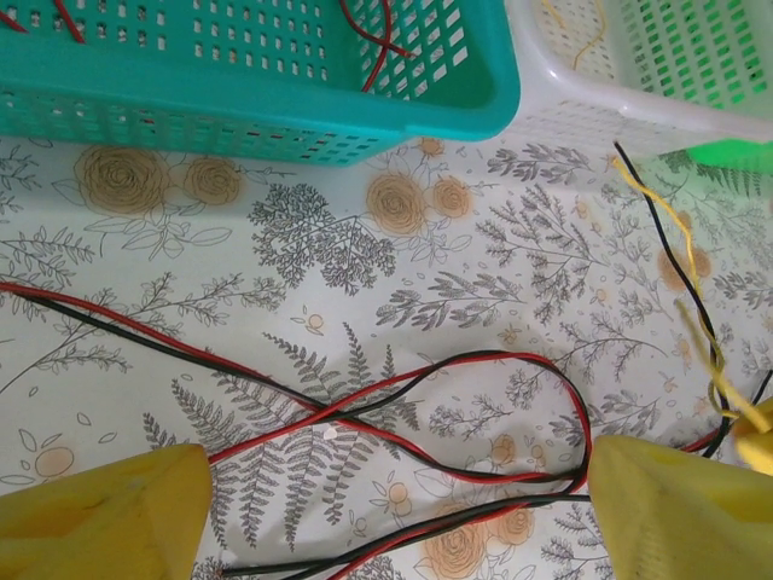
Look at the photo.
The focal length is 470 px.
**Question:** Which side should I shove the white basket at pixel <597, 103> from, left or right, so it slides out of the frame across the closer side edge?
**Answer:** left

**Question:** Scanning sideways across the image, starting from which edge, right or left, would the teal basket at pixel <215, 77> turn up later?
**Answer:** right

